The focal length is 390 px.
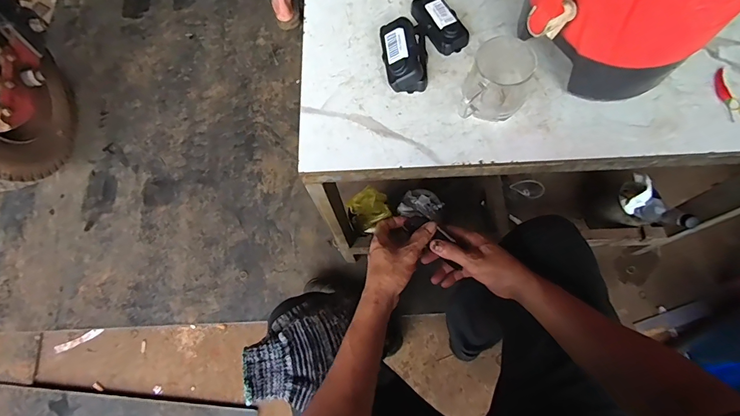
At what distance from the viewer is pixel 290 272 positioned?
1.076 metres

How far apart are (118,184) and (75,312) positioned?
1.252 ft

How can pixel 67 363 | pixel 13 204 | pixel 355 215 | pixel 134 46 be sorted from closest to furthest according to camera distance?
pixel 355 215 → pixel 67 363 → pixel 13 204 → pixel 134 46

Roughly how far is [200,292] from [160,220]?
0.870 feet

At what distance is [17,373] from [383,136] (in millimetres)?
1202

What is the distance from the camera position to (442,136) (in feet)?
1.772

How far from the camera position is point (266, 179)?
1196 millimetres

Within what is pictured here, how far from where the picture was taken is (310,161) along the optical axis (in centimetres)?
54.2

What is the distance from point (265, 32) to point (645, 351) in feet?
4.550

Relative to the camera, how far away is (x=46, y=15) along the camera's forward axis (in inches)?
57.64

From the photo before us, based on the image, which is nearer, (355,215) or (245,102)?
(355,215)

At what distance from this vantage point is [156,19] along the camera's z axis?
1.417 meters

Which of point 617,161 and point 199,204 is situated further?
point 199,204

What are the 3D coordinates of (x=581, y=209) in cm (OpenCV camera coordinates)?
(56.3, 0.5, 104.5)

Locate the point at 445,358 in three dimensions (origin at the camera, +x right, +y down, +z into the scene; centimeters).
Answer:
(19.1, 38.1, 98.9)

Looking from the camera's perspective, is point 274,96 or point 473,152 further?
point 274,96

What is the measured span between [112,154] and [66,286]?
415 millimetres

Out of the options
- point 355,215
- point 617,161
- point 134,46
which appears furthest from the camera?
point 134,46

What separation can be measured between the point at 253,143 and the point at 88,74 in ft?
2.167

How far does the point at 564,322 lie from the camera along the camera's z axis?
49.1 cm

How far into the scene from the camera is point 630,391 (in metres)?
0.434

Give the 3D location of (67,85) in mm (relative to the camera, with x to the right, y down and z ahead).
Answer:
(-1017, -414, 1319)

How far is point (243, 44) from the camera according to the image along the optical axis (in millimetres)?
1365
